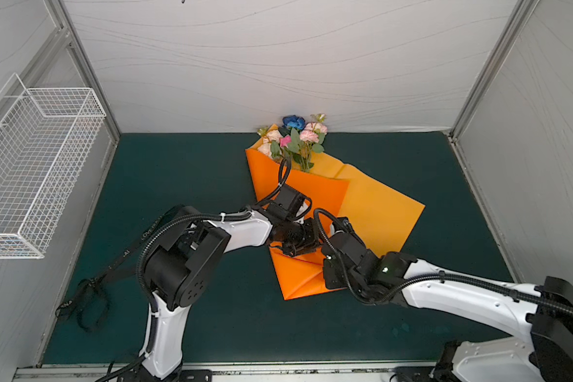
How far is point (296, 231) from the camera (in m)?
0.847
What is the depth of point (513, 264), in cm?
99.4
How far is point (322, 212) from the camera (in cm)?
71.6
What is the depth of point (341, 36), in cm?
98.9
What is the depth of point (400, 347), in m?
0.814
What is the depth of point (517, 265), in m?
0.992
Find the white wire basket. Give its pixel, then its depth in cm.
(5, 191), 69.6 cm
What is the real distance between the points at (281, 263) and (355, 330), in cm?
23.0
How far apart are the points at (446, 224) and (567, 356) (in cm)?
62.5
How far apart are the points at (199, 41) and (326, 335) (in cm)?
83.1
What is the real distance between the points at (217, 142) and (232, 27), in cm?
39.4
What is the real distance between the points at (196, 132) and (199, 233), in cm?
72.4
